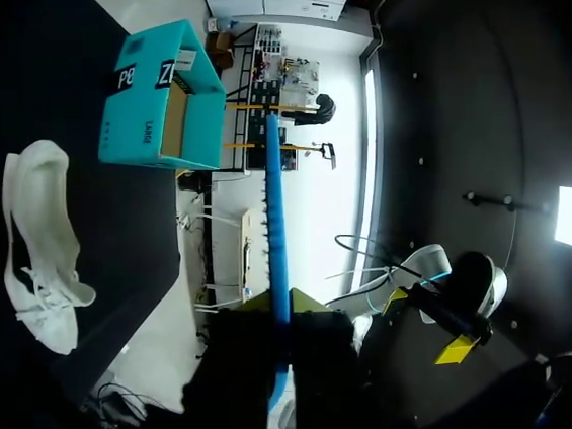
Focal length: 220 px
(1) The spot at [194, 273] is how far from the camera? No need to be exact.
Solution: 110 inches
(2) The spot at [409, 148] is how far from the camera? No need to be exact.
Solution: 116 inches
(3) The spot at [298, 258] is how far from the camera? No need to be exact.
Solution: 133 inches
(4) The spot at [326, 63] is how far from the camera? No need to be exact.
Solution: 119 inches
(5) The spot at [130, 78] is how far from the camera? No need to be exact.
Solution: 10 inches
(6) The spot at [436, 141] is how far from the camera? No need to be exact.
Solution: 97 inches
